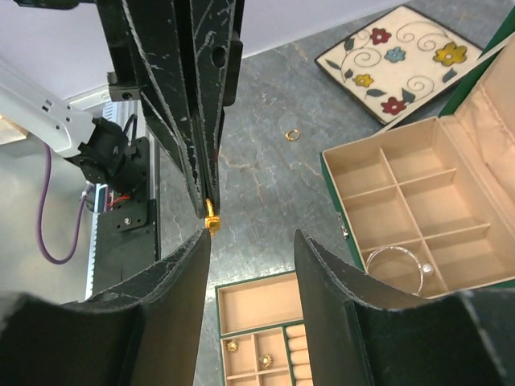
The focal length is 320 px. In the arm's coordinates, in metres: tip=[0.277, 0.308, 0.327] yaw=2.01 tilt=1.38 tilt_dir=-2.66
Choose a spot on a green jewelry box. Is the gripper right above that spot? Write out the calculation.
Green jewelry box: pixel (426, 186)
Going straight down, the gripper lands at: (306, 321)
Gap right in the image ≈ 0.183 m
Gap up in the image ≈ 0.166 m
Image right, in the arm's axes = (cos(yaw), sin(yaw)) = (cos(2.01), sin(2.01)) = (-0.425, 0.905)
Image up, in the arm's axes = (-sin(yaw), cos(yaw)) = (-0.905, -0.425)
Move = gap right · image right + gap up · image up = 0.183 · (-0.425, 0.905) + 0.166 · (-0.905, -0.425) = (-0.228, 0.095) m
Goal = tip + move = (0.277, 0.308) + (-0.228, 0.095) = (0.049, 0.403) m
Length of the move = √((-0.228)² + 0.095²) = 0.247 m
Lined up (within 0.02 m)? 0.247 ≥ 0.02, so no
